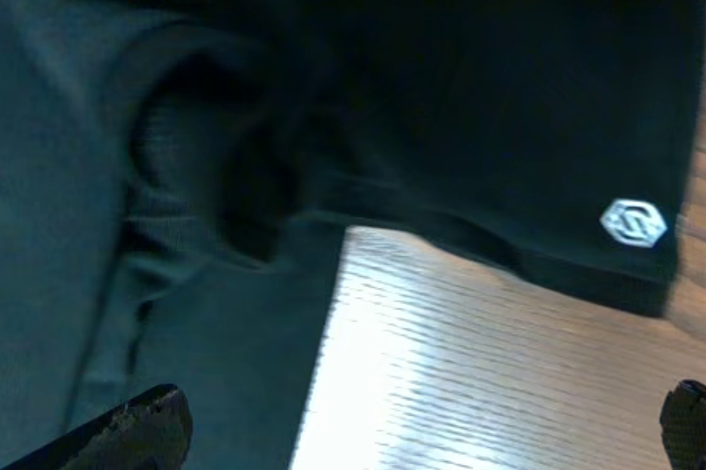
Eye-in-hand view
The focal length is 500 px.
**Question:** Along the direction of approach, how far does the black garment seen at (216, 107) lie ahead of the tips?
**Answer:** 2.1 in in the pointing direction.

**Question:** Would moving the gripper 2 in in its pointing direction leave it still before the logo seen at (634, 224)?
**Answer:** yes

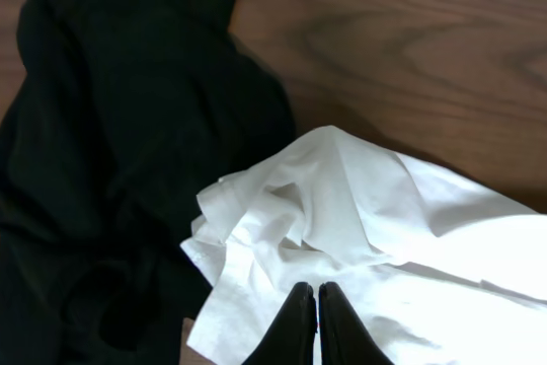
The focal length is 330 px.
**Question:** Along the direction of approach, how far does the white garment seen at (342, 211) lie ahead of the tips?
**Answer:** 4.0 in in the pointing direction.

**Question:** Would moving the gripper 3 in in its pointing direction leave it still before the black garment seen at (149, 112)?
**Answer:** yes

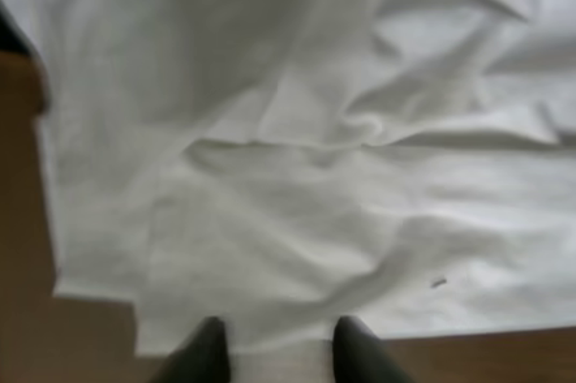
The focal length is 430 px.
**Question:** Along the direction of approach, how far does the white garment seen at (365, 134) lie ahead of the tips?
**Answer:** 5.2 in in the pointing direction.

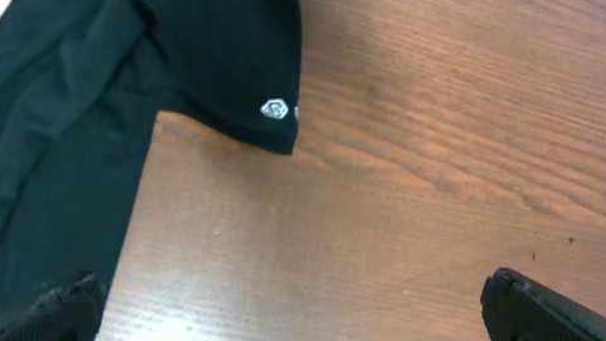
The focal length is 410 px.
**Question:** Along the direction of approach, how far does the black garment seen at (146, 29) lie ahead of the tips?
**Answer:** 9.1 in in the pointing direction.

